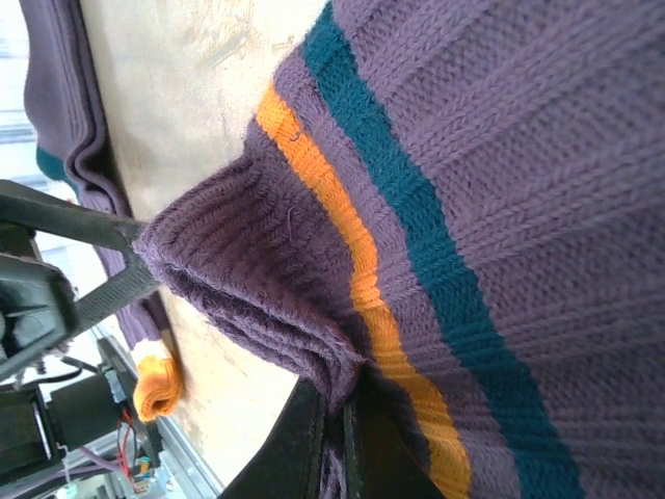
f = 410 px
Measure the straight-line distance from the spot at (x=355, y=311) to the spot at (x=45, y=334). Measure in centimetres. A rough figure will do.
about 7 cm

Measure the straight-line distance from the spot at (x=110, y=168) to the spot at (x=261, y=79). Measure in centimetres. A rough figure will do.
about 18 cm

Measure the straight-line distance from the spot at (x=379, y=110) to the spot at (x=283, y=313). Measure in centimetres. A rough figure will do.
about 4 cm

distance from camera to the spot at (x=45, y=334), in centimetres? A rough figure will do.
about 9 cm

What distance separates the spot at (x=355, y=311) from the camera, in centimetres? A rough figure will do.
about 8 cm

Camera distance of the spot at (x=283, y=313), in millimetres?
about 82 mm

